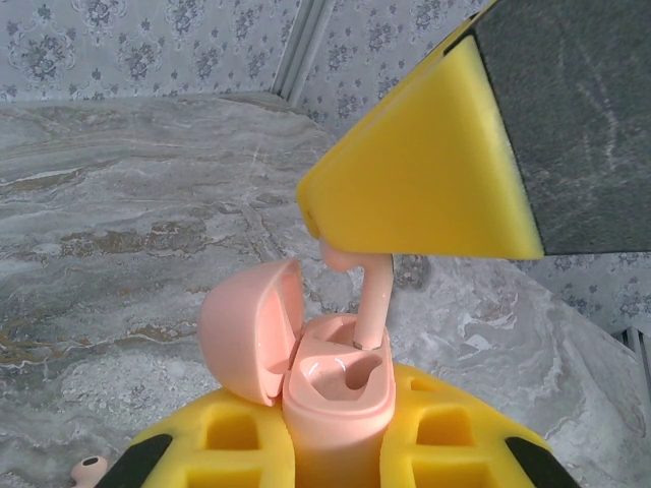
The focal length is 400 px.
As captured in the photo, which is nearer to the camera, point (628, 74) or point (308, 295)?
point (628, 74)

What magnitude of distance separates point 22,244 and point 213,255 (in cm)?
13.9

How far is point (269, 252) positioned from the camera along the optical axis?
0.39m

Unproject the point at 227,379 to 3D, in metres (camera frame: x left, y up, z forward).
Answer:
(0.017, -0.023, 0.067)

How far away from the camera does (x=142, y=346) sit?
269 millimetres

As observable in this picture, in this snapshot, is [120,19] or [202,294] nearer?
[202,294]

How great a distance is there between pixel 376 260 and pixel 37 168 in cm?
38.8

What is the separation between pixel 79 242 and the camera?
309 mm

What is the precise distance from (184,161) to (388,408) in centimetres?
44.1

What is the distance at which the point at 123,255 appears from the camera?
318mm

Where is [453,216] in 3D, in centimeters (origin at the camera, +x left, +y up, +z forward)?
(-1.9, 0.4, 6.3)

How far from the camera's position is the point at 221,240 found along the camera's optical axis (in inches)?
14.90

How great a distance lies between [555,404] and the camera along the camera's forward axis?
40.1cm

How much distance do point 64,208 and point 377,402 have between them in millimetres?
353

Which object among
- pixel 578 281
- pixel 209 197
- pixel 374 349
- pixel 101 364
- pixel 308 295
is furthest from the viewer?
pixel 578 281

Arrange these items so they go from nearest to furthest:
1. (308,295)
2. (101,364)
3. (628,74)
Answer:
(628,74) < (101,364) < (308,295)

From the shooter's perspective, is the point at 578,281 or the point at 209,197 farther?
the point at 578,281

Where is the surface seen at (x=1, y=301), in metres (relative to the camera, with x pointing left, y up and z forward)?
(0.210, -0.036, 0.251)

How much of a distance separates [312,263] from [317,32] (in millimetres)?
514

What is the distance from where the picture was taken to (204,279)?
0.34 m

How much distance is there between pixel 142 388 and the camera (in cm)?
24.8

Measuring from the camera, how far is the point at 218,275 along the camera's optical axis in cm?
34.4

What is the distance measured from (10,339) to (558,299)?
628 mm
